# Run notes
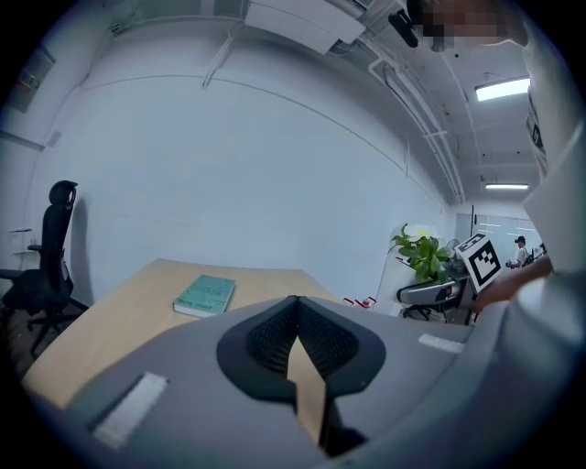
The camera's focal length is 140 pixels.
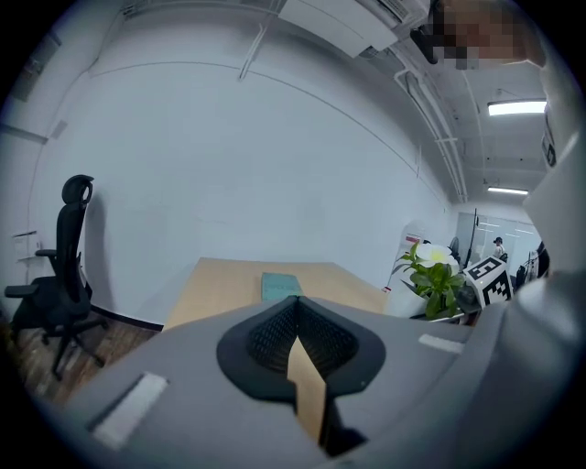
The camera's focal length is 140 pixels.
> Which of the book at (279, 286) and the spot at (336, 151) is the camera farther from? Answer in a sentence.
The spot at (336, 151) is farther.
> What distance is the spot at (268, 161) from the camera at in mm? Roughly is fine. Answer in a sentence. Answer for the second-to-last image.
It's about 882 millimeters away.
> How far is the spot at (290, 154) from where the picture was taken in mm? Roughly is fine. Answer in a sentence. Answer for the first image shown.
It's 931 millimeters away.
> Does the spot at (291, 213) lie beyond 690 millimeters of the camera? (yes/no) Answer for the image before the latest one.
yes
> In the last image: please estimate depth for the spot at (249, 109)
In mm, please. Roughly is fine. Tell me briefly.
Somewhere near 710 millimeters.
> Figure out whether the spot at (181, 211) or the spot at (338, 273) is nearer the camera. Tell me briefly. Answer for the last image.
The spot at (181, 211), it seems.
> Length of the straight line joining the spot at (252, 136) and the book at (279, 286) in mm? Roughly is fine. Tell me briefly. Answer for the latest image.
Estimated: 882 millimeters.
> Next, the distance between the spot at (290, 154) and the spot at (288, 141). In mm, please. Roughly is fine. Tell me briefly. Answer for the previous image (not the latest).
About 104 millimeters apart.
